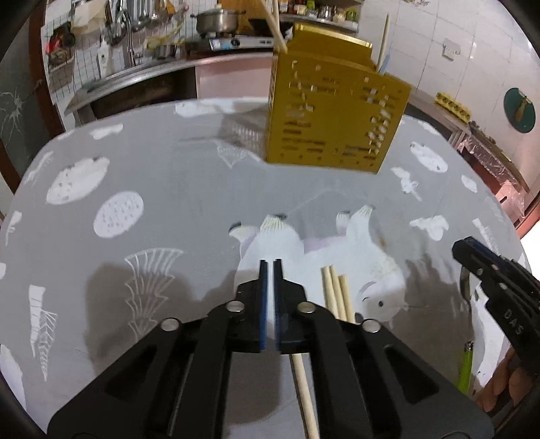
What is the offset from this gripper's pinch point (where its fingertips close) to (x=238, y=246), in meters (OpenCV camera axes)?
(-0.025, -0.010, 0.035)

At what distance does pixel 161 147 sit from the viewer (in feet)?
0.783

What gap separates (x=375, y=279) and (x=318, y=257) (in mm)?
54

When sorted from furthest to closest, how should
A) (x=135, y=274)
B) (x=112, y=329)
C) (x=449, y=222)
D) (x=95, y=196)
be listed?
(x=449, y=222), (x=95, y=196), (x=135, y=274), (x=112, y=329)

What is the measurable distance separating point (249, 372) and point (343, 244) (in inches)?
5.03

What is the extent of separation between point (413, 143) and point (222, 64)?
3.077ft

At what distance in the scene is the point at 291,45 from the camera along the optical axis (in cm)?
18.6

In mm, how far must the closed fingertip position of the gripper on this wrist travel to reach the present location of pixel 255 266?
28

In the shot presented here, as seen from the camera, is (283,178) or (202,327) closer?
(202,327)

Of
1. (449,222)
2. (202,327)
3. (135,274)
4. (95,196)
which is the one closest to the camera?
(202,327)

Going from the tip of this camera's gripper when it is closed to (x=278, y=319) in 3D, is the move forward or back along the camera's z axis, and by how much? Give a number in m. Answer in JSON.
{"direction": "back", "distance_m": 0.055}

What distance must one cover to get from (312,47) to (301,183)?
0.563 feet

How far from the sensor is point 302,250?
0.168m

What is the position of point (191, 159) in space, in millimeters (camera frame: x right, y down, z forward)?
(-92, -65, 227)

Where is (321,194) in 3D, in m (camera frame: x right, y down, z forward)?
(0.054, -0.021, 0.211)

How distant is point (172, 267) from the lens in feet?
0.480

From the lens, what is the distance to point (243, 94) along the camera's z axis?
105.7 centimetres

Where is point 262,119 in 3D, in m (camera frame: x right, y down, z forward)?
(-0.011, -0.148, 0.300)

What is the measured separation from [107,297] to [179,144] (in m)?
0.203

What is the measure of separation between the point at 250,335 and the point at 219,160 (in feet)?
0.656

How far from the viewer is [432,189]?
9.72 inches

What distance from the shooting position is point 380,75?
0.497 ft

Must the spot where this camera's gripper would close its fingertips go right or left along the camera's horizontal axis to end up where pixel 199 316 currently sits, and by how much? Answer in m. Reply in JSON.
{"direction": "left", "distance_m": 0.048}

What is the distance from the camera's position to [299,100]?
7.04 inches

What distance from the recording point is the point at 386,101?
17.4cm

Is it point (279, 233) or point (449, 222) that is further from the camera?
point (449, 222)

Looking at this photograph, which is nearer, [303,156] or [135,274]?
[135,274]
